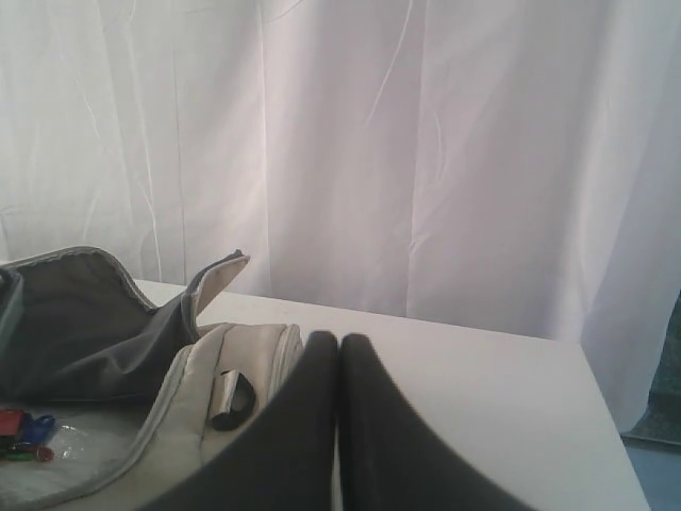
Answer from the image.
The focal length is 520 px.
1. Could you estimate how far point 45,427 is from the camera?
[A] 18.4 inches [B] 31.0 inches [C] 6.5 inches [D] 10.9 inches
[A]
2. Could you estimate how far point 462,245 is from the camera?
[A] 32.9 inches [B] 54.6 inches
[A]
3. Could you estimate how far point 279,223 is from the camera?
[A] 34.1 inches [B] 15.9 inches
[A]
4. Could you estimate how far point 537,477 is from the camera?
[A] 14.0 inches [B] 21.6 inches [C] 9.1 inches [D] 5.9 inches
[B]
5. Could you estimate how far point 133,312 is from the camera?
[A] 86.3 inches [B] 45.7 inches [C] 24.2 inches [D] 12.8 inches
[C]
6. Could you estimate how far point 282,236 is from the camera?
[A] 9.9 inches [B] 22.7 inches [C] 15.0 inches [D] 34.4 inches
[D]
